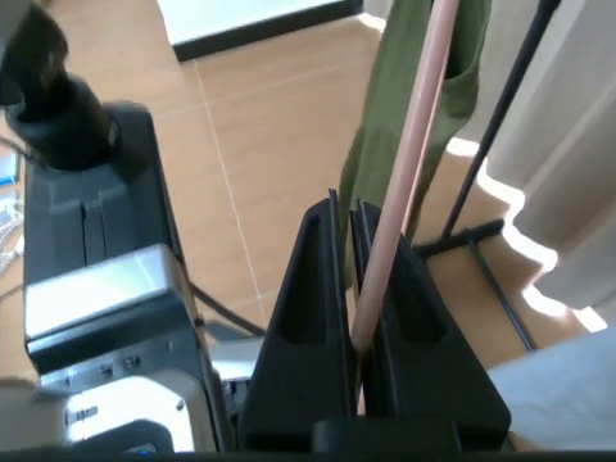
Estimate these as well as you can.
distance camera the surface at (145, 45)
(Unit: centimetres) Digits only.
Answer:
174
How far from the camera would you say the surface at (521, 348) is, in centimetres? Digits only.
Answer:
103
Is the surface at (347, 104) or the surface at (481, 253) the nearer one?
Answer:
surface at (481, 253)
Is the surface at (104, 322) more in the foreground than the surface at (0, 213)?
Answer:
Yes
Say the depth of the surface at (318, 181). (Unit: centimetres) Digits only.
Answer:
134
